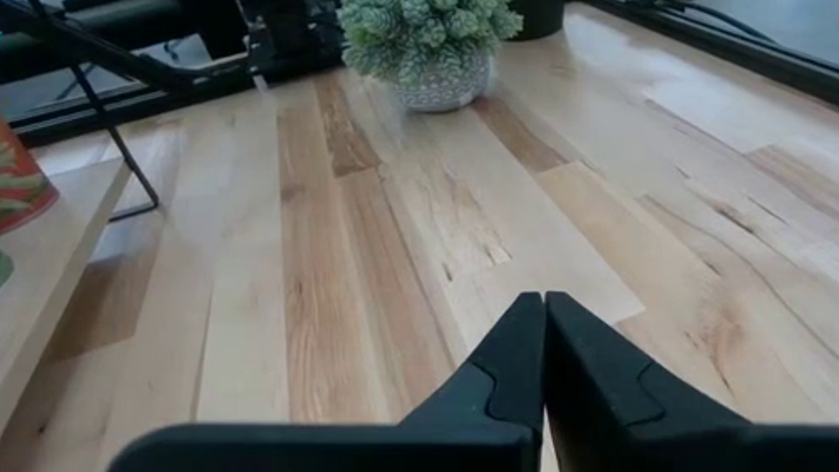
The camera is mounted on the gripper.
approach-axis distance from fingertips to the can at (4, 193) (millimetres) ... 222
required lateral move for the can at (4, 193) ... left
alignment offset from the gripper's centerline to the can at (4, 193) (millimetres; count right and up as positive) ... -309, -44
